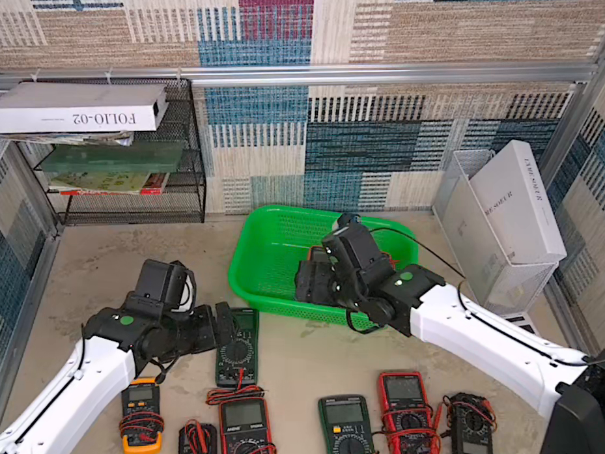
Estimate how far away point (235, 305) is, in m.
1.07
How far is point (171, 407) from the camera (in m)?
0.93
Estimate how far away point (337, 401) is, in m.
0.90
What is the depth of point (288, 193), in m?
1.22
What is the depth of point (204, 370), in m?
0.96
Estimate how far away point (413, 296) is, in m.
0.59
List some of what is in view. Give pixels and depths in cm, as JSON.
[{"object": "small red multimeter", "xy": [413, 428], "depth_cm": 83.9}, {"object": "white box in holder", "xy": [509, 190], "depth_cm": 98.3}, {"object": "large red multimeter", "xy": [248, 453], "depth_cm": 83.0}, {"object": "small black multimeter", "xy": [460, 453], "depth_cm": 83.3}]
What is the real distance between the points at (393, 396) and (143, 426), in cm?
44.5
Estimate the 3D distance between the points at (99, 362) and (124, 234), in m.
0.72
